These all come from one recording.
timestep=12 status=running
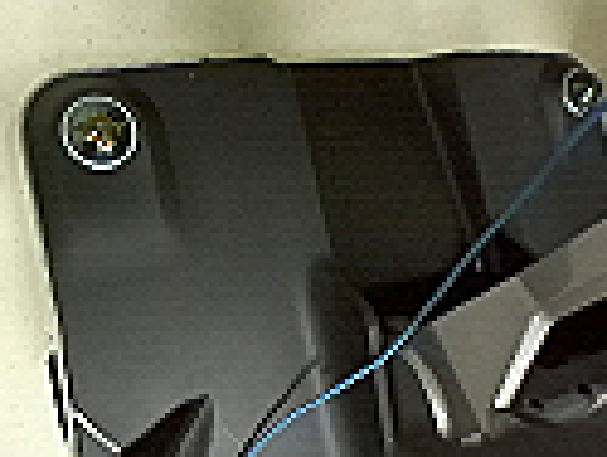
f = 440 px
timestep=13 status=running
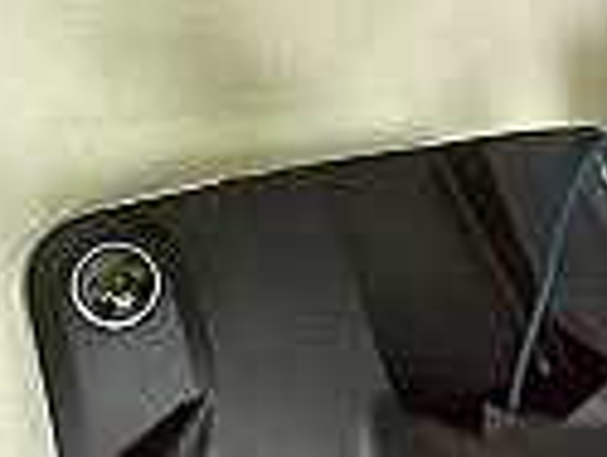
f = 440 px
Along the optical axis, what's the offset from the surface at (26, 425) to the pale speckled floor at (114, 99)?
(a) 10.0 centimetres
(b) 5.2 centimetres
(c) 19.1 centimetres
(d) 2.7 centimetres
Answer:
(a) 10.0 centimetres
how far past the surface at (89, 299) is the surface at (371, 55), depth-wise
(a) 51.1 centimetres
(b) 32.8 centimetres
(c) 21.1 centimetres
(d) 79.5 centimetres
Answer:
(a) 51.1 centimetres
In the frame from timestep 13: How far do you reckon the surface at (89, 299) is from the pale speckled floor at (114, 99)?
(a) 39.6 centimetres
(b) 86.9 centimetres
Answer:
(a) 39.6 centimetres
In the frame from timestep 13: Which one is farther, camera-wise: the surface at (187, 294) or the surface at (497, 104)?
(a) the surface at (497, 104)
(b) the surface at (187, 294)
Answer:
(a) the surface at (497, 104)
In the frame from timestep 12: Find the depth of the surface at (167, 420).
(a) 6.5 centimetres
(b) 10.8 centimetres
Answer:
(b) 10.8 centimetres
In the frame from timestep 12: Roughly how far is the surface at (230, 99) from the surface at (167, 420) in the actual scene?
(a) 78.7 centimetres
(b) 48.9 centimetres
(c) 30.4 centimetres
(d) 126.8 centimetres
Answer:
(c) 30.4 centimetres
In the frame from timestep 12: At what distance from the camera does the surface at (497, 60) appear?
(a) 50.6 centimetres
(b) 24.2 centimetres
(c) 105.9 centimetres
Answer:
(a) 50.6 centimetres
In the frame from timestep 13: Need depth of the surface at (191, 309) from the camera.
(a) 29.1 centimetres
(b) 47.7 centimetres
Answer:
(a) 29.1 centimetres
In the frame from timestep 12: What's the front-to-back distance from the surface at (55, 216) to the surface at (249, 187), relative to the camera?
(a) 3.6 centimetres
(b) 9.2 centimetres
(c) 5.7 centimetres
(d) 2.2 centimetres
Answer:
(c) 5.7 centimetres
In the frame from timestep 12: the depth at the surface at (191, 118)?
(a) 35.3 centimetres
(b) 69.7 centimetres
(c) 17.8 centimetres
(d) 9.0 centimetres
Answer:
(a) 35.3 centimetres
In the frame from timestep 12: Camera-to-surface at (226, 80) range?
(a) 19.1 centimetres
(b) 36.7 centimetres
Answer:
(b) 36.7 centimetres
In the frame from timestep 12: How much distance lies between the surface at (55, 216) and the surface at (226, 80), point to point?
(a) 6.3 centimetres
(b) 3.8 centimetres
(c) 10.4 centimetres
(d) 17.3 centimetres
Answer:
(d) 17.3 centimetres
